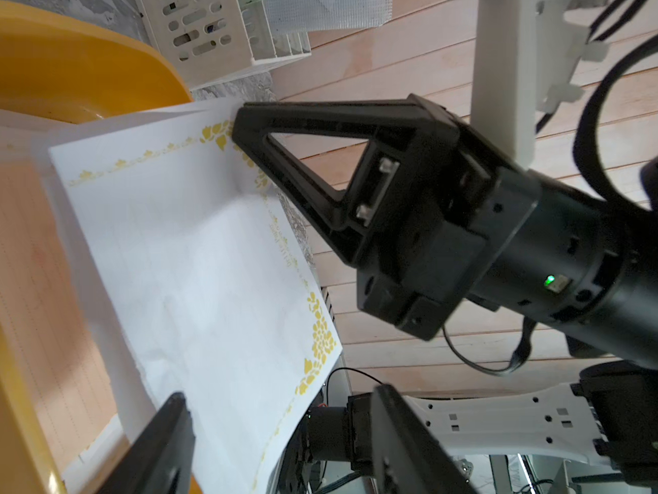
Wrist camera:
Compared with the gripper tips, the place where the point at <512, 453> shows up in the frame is lower.
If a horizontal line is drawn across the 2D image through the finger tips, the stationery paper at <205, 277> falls above it.
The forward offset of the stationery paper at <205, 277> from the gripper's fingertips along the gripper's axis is 5 centimeters.
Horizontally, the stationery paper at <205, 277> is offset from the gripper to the left.
